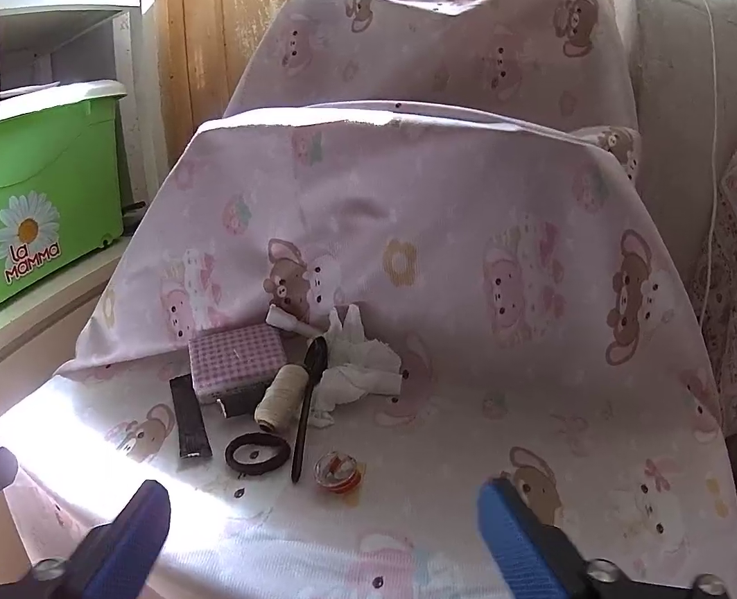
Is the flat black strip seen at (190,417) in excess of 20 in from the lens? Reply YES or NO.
NO.
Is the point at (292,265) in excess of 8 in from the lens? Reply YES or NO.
YES.
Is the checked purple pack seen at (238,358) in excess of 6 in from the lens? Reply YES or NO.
YES.
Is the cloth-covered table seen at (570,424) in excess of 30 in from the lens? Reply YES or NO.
NO.
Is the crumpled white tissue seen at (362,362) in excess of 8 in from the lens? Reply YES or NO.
YES.
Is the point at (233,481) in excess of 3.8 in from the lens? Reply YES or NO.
YES.
